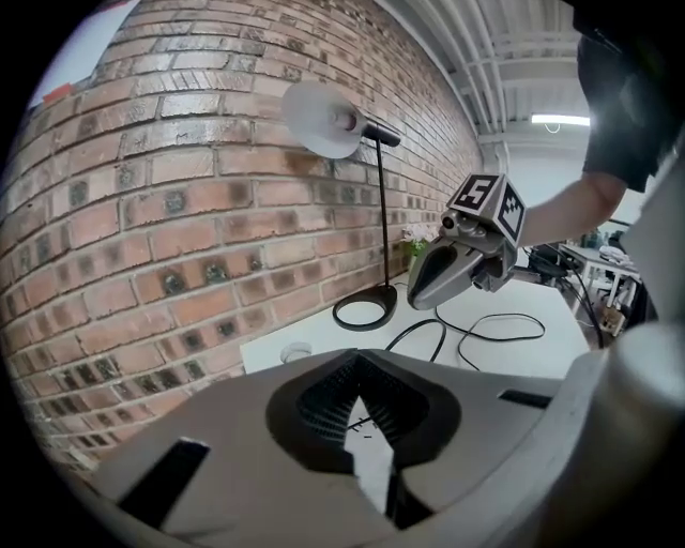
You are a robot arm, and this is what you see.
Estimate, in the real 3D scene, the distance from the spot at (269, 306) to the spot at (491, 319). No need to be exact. 0.50 m
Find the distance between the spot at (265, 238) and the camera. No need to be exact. 0.28 m
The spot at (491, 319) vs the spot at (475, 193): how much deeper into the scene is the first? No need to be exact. 0.14 m
